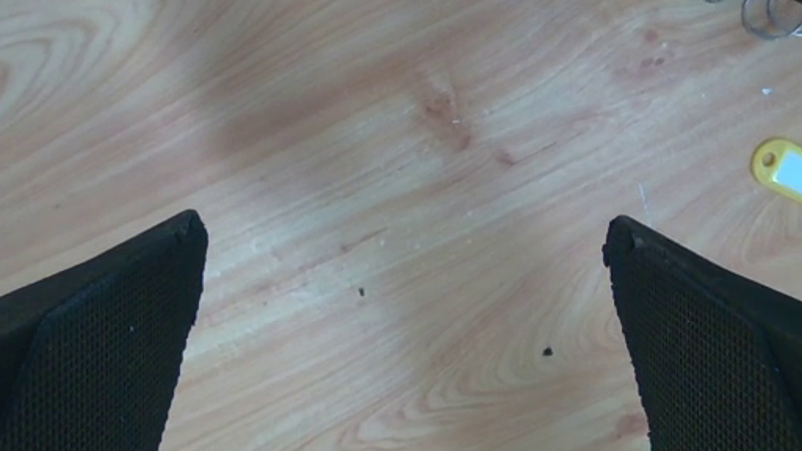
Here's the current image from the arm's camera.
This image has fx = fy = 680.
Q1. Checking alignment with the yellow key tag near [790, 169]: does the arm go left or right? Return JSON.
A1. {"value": "right"}

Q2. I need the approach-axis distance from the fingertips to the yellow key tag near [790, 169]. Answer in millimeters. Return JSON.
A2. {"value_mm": 96}

